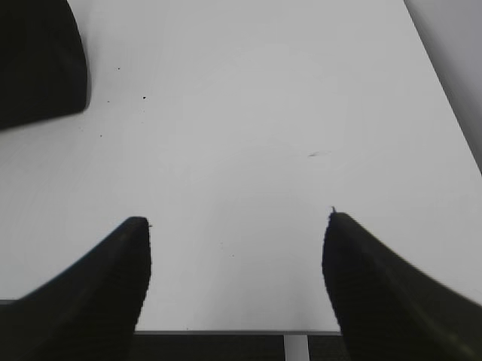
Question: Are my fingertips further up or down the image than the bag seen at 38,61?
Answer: The fingertips are further down in the image.

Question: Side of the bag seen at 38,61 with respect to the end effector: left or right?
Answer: Pretty sure it's left.

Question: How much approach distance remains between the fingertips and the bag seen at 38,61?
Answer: 11.4in.

